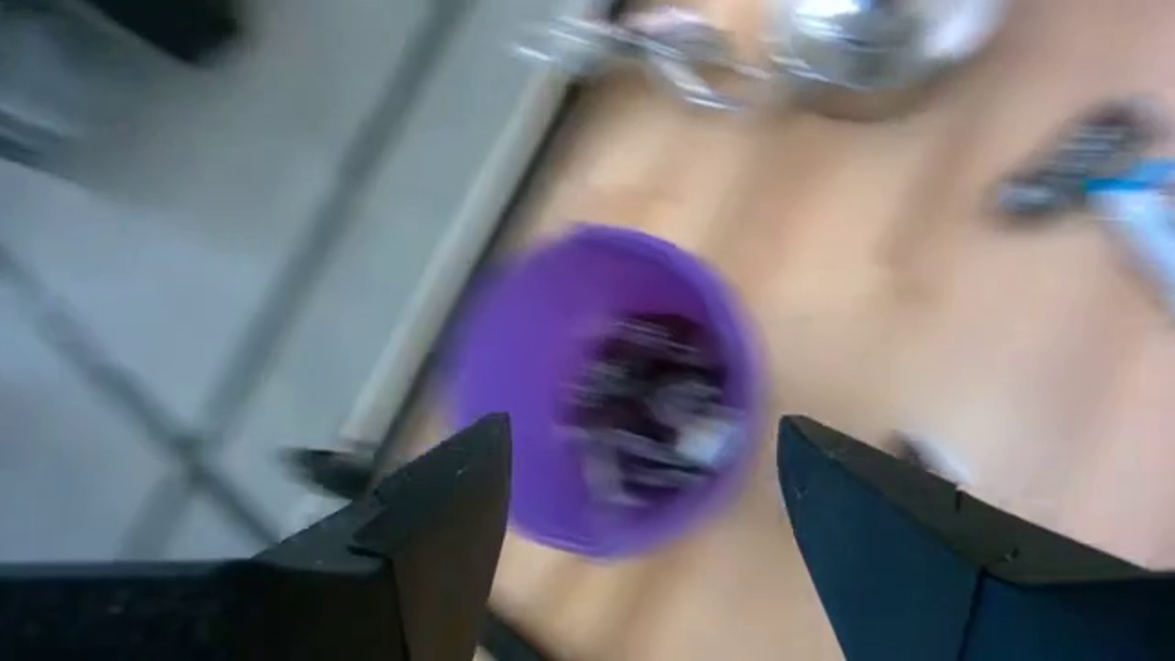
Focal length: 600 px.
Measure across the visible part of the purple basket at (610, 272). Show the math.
Real size: about 14.7 cm
Edge pixels: (531, 251), (690, 526)
Size in pixels = sqrt((690 - 531)^2 + (526 - 251)^2) = 318 px
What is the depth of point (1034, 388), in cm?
30.6
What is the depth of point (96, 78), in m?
2.212
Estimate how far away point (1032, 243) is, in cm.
32.0
